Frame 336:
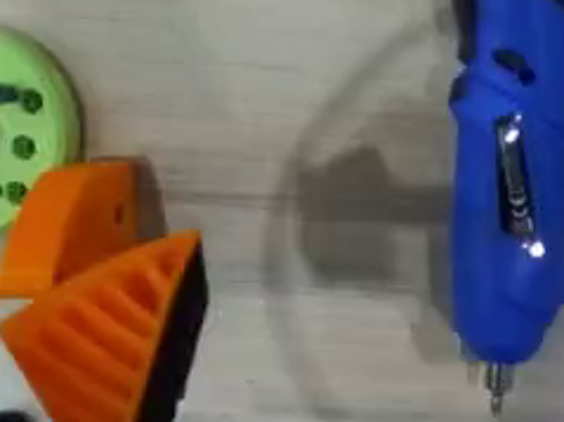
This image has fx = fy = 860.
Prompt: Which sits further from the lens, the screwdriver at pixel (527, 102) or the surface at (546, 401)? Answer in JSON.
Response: {"value": "surface at (546, 401)"}

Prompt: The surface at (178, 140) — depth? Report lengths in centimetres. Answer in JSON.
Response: {"value_cm": 37.2}

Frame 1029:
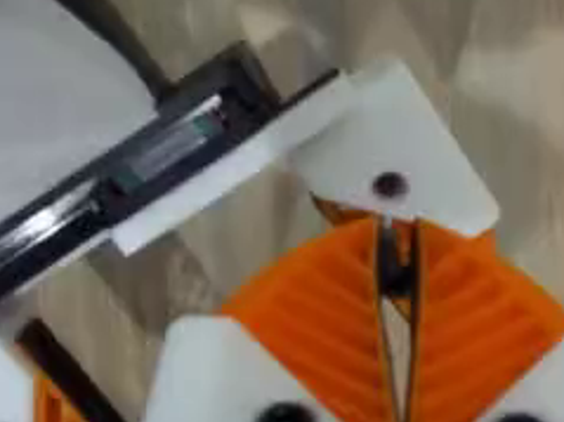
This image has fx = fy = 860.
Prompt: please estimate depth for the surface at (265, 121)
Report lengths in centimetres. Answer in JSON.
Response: {"value_cm": 21.4}

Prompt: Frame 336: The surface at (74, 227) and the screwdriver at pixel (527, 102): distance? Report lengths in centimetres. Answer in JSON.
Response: {"value_cm": 16.7}

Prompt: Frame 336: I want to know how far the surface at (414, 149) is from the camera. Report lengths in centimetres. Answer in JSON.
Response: {"value_cm": 35.5}

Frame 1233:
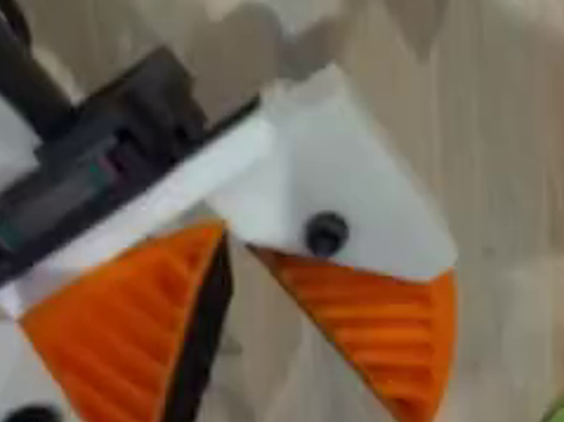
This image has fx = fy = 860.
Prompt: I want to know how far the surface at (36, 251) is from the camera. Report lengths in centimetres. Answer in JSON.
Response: {"value_cm": 18.5}

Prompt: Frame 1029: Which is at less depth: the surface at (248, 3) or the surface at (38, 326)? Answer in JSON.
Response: {"value": "surface at (38, 326)"}

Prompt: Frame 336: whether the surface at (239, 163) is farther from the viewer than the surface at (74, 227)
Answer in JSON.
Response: {"value": true}

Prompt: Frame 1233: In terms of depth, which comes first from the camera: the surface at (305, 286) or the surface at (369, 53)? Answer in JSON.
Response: {"value": "surface at (305, 286)"}

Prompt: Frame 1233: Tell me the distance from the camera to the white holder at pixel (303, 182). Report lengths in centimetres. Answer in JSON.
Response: {"value_cm": 19.0}

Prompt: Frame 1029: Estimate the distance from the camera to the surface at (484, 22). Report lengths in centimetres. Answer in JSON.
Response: {"value_cm": 38.7}

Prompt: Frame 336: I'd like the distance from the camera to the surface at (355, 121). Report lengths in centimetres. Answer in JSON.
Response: {"value_cm": 35.8}

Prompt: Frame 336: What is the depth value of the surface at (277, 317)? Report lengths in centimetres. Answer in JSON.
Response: {"value_cm": 37.5}

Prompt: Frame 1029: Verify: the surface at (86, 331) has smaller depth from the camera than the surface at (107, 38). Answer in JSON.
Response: {"value": false}

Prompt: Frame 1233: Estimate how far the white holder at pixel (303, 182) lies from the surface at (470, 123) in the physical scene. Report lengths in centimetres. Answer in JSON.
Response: {"value_cm": 19.3}

